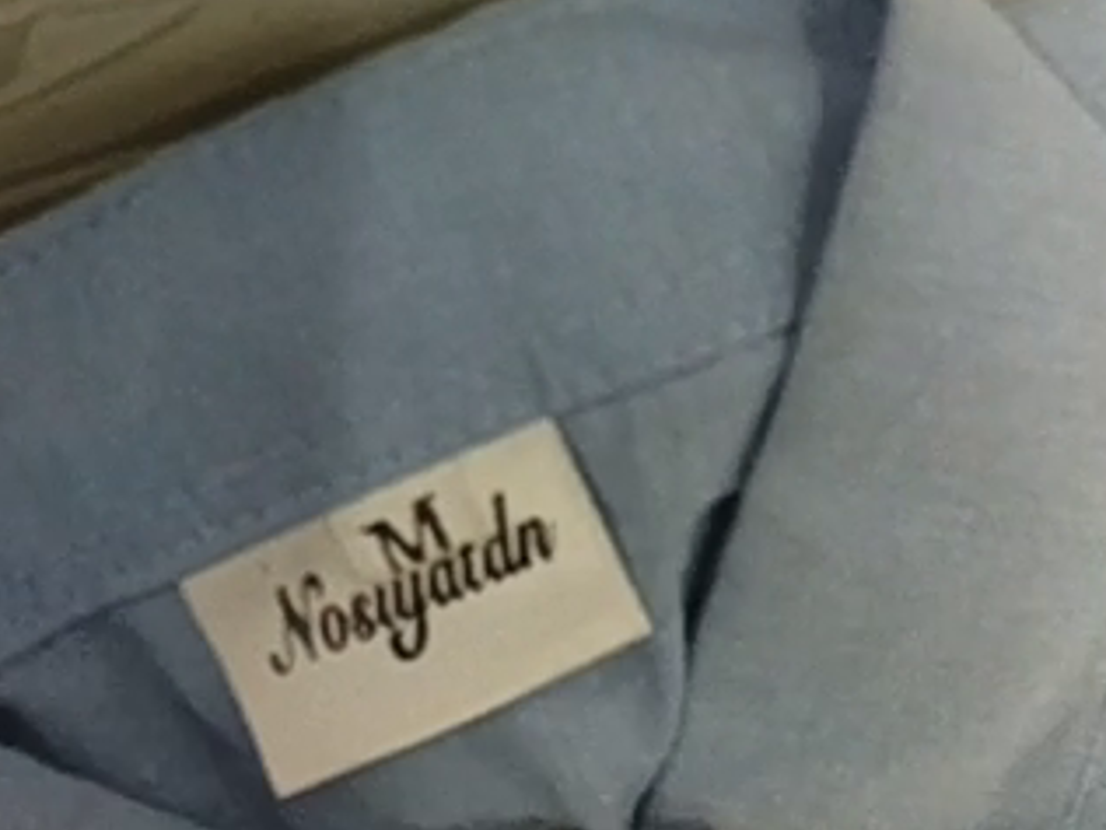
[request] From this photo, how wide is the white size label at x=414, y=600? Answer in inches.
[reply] That'd be about 0.7 in.
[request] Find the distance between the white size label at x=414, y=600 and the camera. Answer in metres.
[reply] Looks like 0.084 m.
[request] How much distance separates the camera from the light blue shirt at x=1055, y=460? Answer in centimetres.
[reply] 8.8 cm, roughly.
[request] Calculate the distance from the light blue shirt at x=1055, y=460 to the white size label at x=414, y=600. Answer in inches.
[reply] It comes to 2.0 in.
